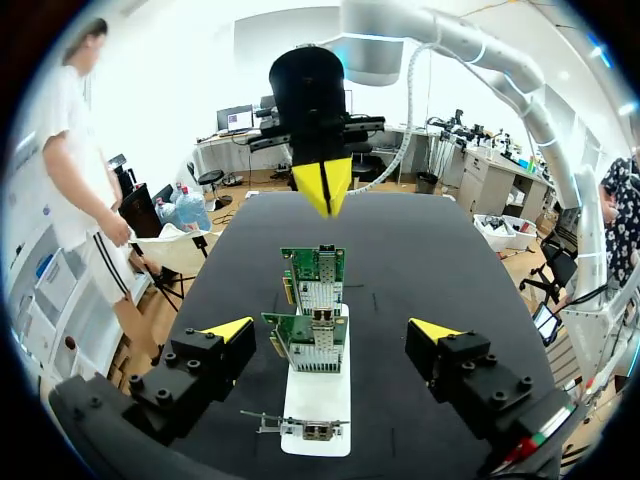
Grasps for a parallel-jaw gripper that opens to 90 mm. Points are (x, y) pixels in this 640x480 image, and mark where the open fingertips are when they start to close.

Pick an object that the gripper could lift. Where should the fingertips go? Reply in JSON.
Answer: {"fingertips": [[258, 336], [357, 327]]}

